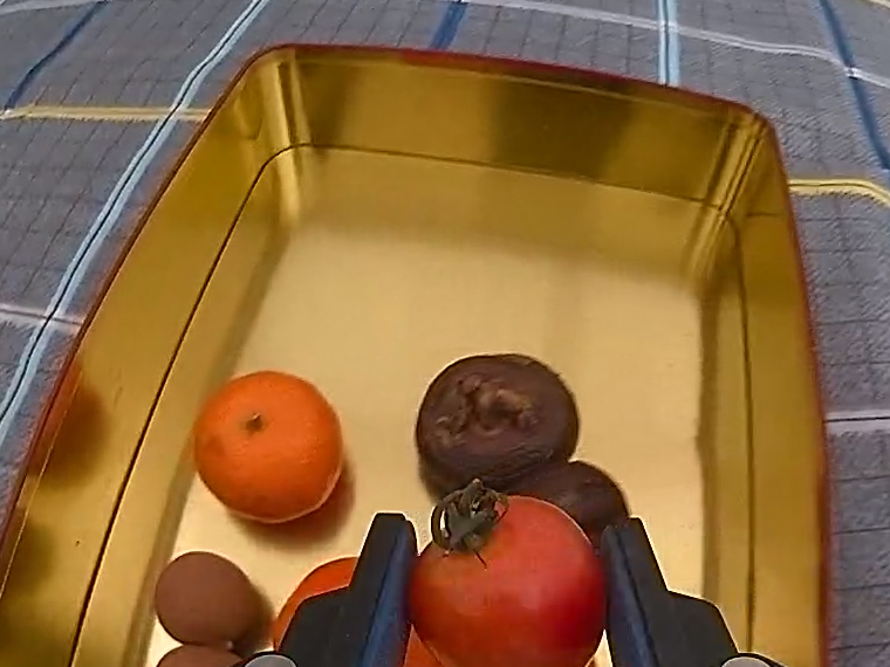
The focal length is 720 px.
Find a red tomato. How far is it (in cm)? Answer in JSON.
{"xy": [511, 578], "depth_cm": 9.6}
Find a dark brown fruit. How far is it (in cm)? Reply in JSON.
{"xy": [498, 420], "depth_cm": 17.5}
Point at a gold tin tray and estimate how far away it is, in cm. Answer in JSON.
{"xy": [368, 219], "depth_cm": 24.2}
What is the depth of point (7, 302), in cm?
21.6
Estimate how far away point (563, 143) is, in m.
0.244
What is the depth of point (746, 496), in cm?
19.4
